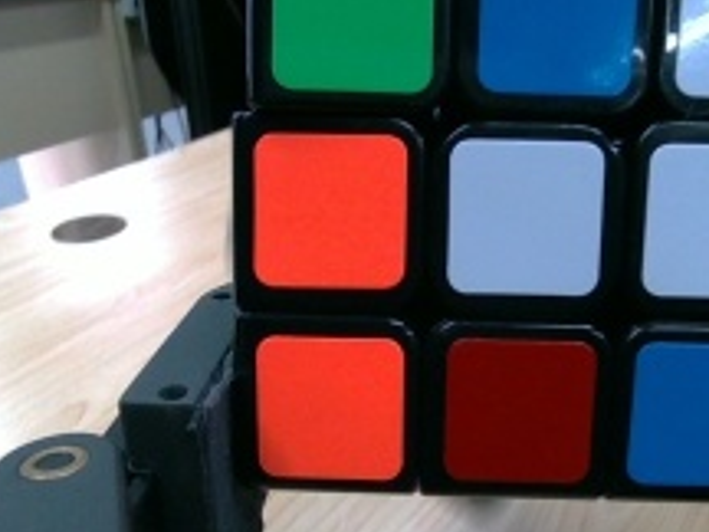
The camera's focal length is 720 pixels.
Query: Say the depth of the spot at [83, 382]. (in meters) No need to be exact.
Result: 0.34 m, roughly.
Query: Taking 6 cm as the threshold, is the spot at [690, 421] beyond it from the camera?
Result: yep
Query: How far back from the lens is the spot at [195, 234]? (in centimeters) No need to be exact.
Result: 49 cm.
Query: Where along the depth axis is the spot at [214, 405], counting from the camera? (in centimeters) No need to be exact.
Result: Roughly 8 cm from the viewpoint.
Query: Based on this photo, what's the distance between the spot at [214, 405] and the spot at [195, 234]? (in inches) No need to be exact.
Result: Around 17 in.
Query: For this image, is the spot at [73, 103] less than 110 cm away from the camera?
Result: nope
